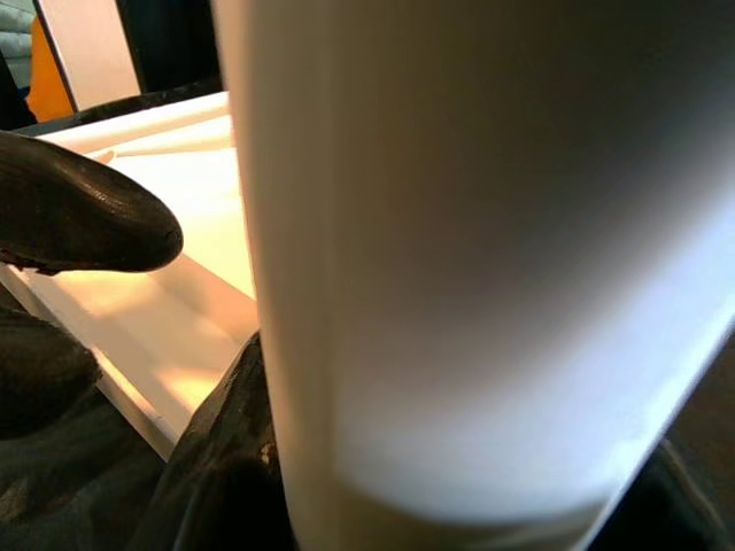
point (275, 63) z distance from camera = 4 cm
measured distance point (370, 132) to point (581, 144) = 2 cm
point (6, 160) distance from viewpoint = 9 cm
